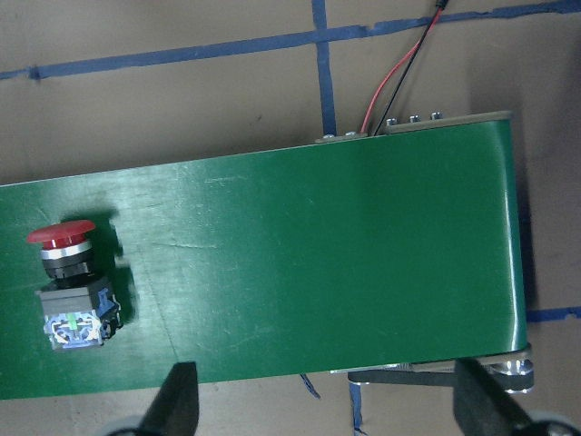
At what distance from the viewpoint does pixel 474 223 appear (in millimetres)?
273

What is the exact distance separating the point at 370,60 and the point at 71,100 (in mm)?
246

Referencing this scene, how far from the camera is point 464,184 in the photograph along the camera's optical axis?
27.2 cm

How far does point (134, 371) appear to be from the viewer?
29.4cm

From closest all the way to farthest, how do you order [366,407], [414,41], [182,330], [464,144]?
[464,144] → [182,330] → [414,41] → [366,407]

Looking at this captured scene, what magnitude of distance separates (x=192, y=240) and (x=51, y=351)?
131 millimetres

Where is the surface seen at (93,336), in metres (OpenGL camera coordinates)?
(-0.127, -0.076, -0.269)

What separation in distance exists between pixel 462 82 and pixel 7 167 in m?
0.379

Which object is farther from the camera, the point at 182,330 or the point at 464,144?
the point at 182,330

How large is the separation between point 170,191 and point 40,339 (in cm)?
14.3

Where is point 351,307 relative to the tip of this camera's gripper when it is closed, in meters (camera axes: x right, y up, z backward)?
(0.028, -0.002, -0.121)

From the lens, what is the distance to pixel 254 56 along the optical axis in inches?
13.23

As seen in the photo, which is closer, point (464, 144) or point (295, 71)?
point (464, 144)

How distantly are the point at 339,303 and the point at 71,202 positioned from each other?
0.194 meters

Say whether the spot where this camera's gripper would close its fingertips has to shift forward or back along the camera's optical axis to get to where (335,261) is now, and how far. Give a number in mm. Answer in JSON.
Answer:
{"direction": "forward", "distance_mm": 120}

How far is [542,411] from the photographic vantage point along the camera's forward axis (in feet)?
1.154

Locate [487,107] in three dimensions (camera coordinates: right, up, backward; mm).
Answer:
(152, 86, -330)

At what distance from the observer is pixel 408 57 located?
330 mm

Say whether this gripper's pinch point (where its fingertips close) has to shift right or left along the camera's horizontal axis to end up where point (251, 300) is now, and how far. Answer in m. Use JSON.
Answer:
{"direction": "left", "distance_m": 0.040}

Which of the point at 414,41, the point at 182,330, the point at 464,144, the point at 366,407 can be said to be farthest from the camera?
the point at 366,407

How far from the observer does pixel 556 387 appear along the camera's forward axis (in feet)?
1.146

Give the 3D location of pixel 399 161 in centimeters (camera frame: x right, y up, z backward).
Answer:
(6.9, 3.7, -27.2)

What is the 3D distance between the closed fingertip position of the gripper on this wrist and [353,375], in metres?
0.169

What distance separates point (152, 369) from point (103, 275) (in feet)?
0.240

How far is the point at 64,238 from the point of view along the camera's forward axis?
26.7 cm

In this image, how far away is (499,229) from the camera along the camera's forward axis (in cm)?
27.3
